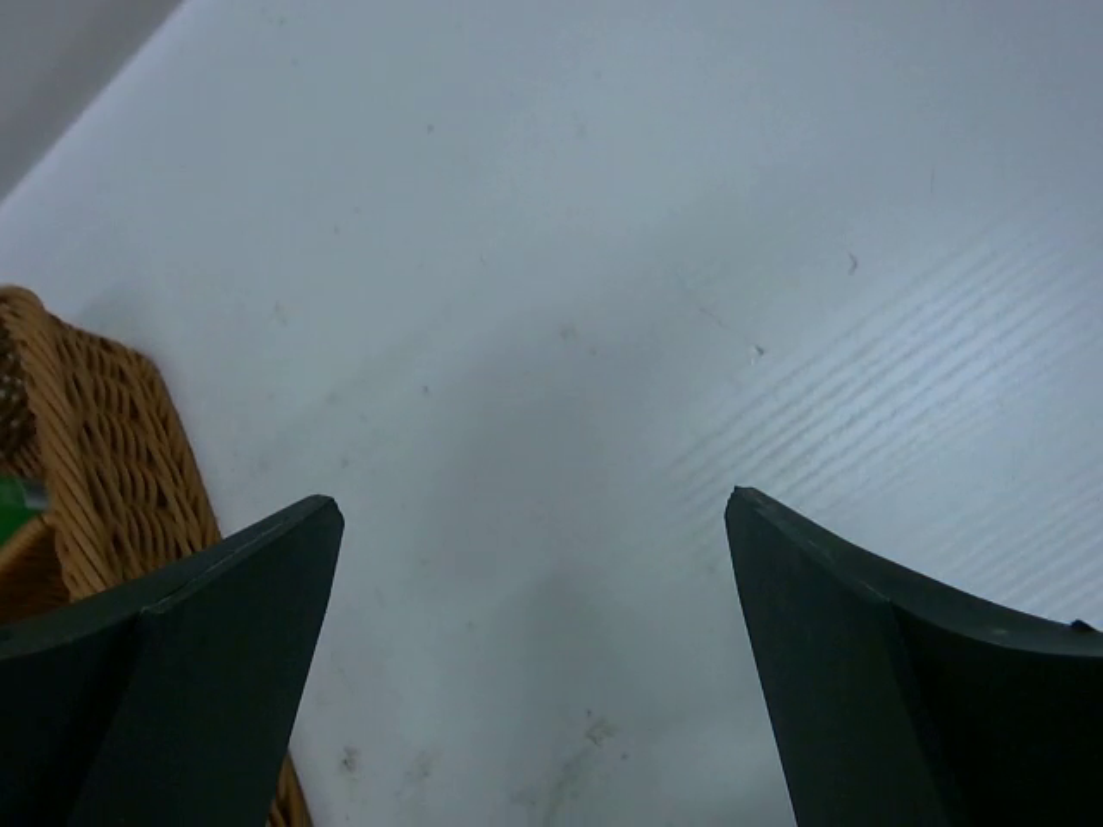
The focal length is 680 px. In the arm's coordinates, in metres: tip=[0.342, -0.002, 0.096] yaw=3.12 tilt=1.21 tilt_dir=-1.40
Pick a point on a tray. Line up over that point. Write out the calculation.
Tray: at (93, 447)
Going straight down, the gripper lands at: (646, 541)
Error right in the image ≈ -0.204 m
Error up in the image ≈ 0.044 m
Image right, in the arm's axes = (cos(yaw), sin(yaw)) = (cos(3.12), sin(3.12)) = (-1.000, 0.022)
Image up, in the arm's axes = (-sin(yaw), cos(yaw)) = (-0.022, -1.000)
Move = error right × image right + error up × image up = -0.204 × (-1.000, 0.022) + 0.044 × (-0.022, -1.000) = (0.203, -0.048) m
New position = tip + move = (0.342, -0.002) + (0.203, -0.048) = (0.545, -0.050) m
Length of the move = √(0.203² + (-0.048)²) = 0.209 m
Lined up already (within 0.02 m)? 0.209 ≥ 0.02, so no
